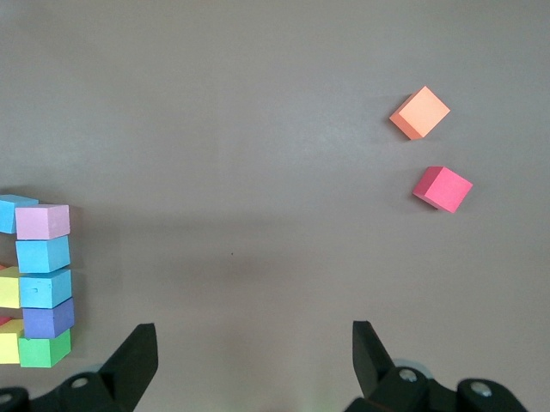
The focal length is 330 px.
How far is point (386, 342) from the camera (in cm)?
66.4
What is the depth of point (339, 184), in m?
0.63
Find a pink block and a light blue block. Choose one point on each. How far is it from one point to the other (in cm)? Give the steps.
Pink block: at (442, 188), depth: about 56.9 cm
Light blue block: at (43, 291), depth: about 62.3 cm
Gap across the image: about 75.1 cm
Depth gap = 62.3 - 56.9 = 5.4 cm
Straight-line distance = sqrt(gap across the image^2 + depth gap^2) = sqrt(75.1^2 + 5.4^2) = 75.3 cm
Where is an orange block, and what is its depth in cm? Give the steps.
Location: (423, 111)
Edges: (406, 100), (432, 127)
Apparent span = sqrt((432 - 406)^2 + (127 - 100)^2) = 37 px
Actual span: about 6.3 cm
Distance from the camera = focal length * actual span / apparent span = 330 * 6.3 / 37 = 56.2 cm
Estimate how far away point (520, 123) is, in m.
0.60
